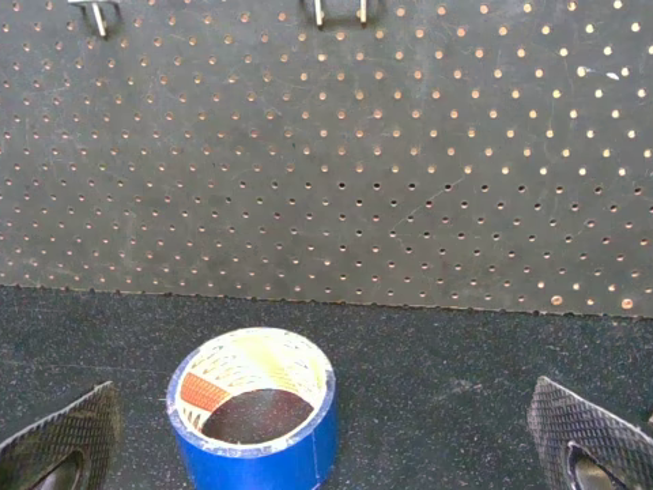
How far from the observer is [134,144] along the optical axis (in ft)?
1.127

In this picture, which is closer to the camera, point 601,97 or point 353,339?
point 601,97

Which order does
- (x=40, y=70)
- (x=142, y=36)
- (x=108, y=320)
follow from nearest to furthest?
(x=142, y=36), (x=40, y=70), (x=108, y=320)

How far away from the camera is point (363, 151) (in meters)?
0.318

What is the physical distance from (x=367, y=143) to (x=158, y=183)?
169 millimetres

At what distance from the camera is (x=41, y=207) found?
1.247ft

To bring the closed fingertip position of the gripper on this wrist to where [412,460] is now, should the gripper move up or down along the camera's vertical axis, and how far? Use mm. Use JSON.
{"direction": "down", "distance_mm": 90}

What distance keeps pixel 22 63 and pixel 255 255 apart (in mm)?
224

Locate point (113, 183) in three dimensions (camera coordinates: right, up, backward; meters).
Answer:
(-0.172, 0.050, -0.360)

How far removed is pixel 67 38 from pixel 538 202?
355mm

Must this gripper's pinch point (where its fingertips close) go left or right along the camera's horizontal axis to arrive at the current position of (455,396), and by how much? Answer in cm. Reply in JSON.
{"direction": "right", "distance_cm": 8.3}

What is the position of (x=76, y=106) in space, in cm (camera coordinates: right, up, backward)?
(-19.0, 10.5, -33.7)

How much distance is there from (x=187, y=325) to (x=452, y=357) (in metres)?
0.208

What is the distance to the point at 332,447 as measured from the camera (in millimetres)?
241

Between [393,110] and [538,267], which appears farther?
[538,267]

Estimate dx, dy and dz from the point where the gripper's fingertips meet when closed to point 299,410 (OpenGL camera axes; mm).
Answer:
(-17, -74, -184)

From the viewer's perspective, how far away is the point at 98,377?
1.032ft

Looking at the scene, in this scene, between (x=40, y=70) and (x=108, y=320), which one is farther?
(x=108, y=320)

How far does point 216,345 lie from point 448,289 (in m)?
0.188

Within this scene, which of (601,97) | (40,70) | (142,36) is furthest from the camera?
(40,70)

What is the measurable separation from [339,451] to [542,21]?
0.282m

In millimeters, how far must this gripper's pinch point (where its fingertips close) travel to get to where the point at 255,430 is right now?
196

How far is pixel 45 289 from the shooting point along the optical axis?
1.361 feet

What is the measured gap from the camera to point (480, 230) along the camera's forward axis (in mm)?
330

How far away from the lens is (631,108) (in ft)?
0.920

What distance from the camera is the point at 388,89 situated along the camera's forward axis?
0.298 metres

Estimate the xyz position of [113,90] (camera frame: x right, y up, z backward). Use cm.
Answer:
(-15.7, 11.4, -32.8)
